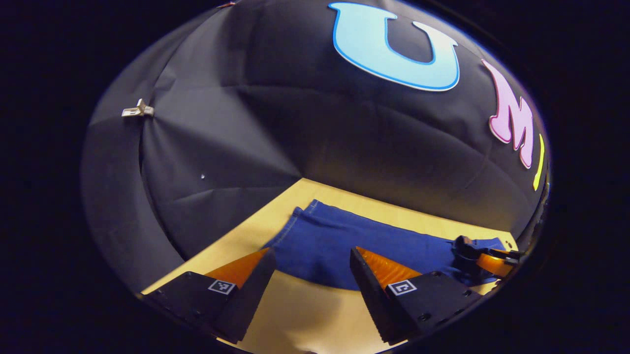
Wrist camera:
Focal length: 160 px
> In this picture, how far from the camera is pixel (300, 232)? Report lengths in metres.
Its depth is about 0.274 metres.
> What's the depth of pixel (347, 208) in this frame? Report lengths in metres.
That's 0.400 metres.
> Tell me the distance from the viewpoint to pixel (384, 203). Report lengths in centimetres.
Around 45.0 centimetres.
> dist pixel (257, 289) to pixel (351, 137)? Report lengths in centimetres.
About 36.7 centimetres, straight-line.
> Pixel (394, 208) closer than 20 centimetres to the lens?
Nope.
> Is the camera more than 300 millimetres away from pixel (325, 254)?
Nope.
